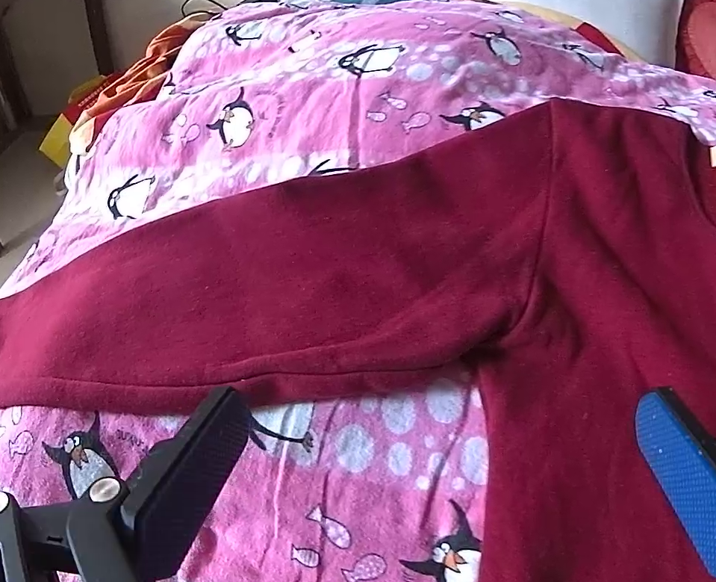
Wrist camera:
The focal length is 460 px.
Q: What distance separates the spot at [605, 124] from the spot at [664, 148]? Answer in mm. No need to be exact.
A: 54 mm
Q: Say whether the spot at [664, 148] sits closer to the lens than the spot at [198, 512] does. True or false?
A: False
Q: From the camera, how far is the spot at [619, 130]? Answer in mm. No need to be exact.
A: 261 mm
